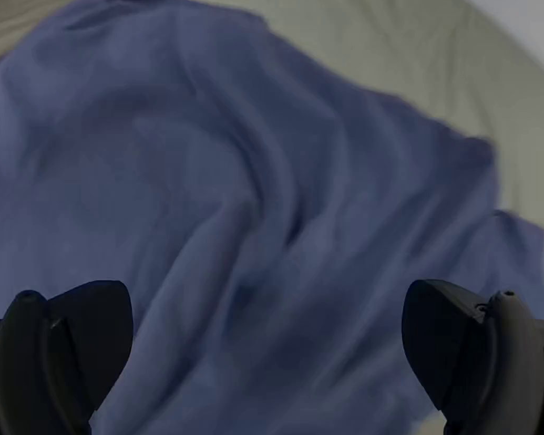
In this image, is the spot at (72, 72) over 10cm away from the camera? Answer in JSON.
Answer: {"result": true}
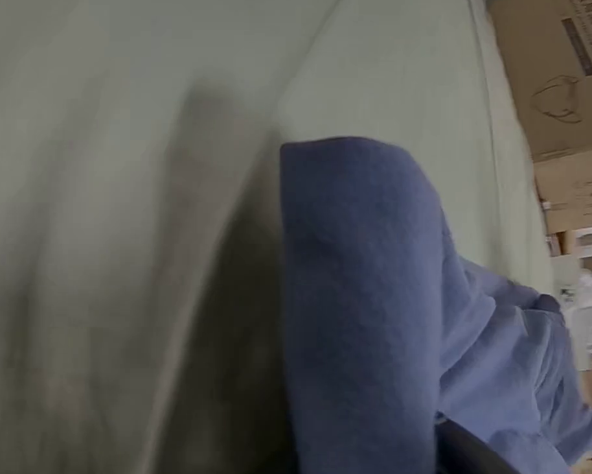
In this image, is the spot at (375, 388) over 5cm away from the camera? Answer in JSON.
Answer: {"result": true}
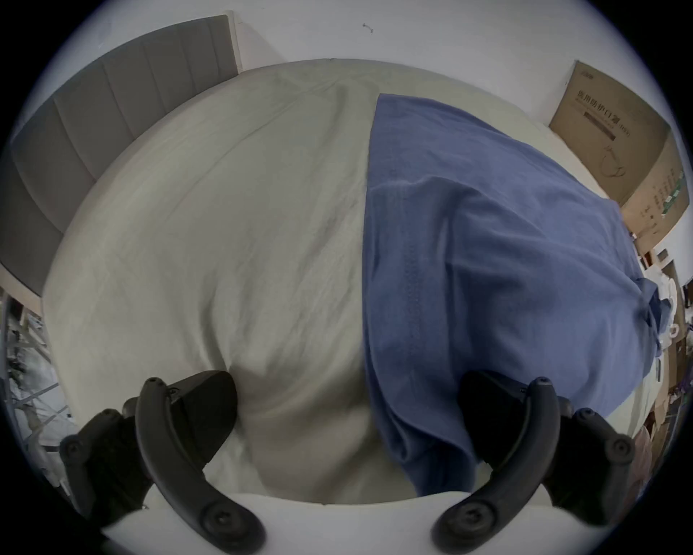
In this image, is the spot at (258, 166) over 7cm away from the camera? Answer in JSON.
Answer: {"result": true}
